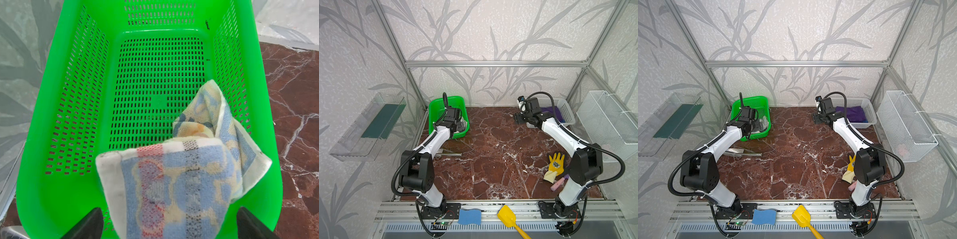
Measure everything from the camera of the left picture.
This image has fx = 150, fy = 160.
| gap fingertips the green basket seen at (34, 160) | 16.1 cm. |
